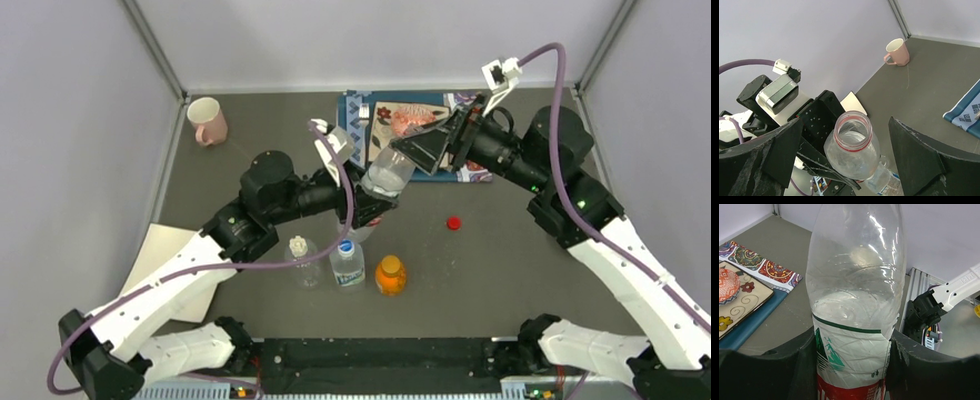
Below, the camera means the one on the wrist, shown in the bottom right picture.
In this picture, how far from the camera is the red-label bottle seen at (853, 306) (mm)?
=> Approx. 76 mm
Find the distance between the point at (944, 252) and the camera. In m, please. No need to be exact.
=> Approx. 0.65 m
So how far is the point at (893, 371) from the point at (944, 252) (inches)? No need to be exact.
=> Approx. 28 in
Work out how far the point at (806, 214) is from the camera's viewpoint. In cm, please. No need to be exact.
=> Approx. 75 cm
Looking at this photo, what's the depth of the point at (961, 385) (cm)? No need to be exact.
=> Approx. 4 cm
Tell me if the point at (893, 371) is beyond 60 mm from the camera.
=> Yep
